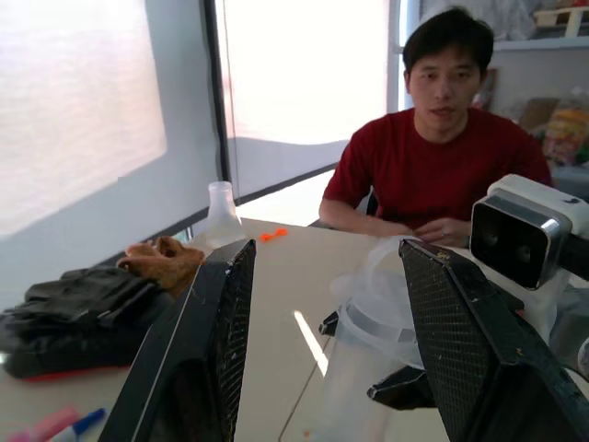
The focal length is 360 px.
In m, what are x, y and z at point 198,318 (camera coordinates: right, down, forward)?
(-0.017, 0.017, 0.065)

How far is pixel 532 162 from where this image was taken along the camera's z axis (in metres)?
0.889

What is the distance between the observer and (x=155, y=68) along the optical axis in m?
0.889

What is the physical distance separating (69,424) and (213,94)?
92.0 cm

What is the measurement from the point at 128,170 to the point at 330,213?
540 millimetres

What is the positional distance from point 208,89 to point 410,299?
42.54 inches

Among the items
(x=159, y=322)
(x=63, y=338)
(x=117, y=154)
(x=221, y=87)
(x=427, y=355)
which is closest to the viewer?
(x=159, y=322)

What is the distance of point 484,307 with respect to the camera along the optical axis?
0.067 metres

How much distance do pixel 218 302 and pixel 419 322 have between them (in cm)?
5.6

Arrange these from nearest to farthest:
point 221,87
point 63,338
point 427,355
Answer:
1. point 427,355
2. point 63,338
3. point 221,87

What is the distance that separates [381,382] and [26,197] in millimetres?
750

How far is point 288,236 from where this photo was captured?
81.0 centimetres

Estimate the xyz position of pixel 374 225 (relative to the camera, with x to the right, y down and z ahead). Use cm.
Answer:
(21.4, 0.5, 97.7)

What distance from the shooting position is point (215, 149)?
1151 millimetres

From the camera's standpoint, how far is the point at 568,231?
16.0cm

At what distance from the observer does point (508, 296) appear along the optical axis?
0.187 m

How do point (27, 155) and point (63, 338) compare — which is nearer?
point (63, 338)

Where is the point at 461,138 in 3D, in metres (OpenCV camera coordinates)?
(0.416, -0.210, 0.900)

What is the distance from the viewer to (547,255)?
163 millimetres

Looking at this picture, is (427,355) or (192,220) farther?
(192,220)

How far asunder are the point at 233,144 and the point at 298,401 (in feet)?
2.971

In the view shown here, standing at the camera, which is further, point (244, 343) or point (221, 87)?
point (221, 87)

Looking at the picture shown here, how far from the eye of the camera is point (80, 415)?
1.298ft
